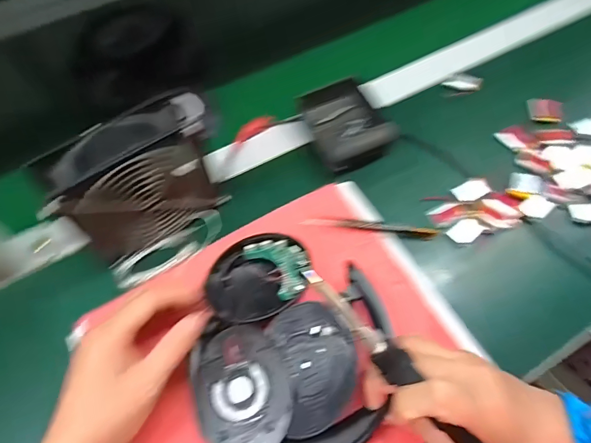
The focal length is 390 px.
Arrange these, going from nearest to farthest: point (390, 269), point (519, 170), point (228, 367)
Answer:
point (228, 367) → point (390, 269) → point (519, 170)

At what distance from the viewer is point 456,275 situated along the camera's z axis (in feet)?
1.22

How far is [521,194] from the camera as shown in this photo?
0.39m

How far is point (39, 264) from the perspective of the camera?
1.235 ft

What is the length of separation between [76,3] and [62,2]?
24 mm

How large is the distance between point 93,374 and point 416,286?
256 mm

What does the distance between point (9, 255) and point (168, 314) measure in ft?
0.56

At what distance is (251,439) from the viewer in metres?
0.26

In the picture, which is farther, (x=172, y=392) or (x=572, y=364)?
(x=572, y=364)

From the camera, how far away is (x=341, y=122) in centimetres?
43.3

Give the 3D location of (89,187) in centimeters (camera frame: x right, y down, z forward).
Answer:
(-14.2, -2.4, 26.8)

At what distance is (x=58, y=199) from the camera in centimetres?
25.9

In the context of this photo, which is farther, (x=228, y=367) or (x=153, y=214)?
(x=153, y=214)

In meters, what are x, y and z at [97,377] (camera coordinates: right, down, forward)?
(-0.123, 0.097, 0.241)

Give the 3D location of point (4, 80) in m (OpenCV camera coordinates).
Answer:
(-0.509, -0.247, 0.683)

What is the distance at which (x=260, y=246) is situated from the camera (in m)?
0.34

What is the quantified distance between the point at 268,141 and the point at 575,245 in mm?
317

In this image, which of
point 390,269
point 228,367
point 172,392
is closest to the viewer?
point 228,367

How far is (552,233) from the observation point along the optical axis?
0.37 metres

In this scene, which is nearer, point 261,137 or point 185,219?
point 185,219

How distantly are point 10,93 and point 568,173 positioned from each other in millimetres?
860

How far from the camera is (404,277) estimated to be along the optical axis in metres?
0.35

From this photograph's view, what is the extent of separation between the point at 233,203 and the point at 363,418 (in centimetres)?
23.8
